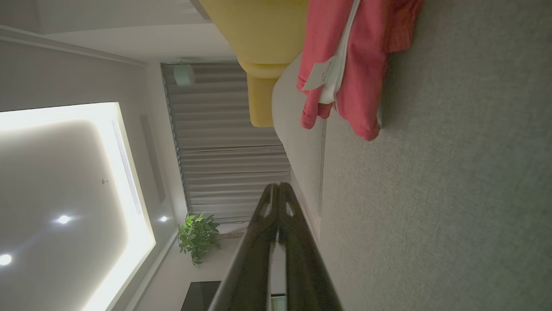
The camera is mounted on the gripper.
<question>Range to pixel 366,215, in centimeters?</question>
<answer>22.5cm</answer>
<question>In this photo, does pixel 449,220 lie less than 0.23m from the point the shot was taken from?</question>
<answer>Yes</answer>
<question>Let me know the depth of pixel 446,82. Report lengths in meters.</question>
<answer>0.125m</answer>
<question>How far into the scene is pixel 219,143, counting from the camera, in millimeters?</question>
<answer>3727mm</answer>
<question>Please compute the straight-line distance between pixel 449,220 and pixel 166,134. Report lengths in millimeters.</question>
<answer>4026mm</answer>
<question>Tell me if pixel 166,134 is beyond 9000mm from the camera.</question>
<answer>No</answer>
